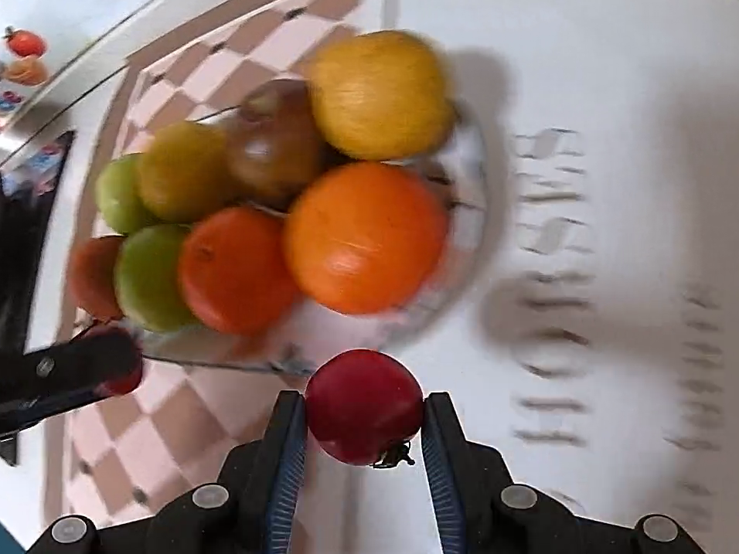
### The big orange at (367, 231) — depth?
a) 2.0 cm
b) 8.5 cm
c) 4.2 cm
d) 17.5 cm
d

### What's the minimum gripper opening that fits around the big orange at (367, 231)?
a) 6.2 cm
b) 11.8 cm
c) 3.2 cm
a

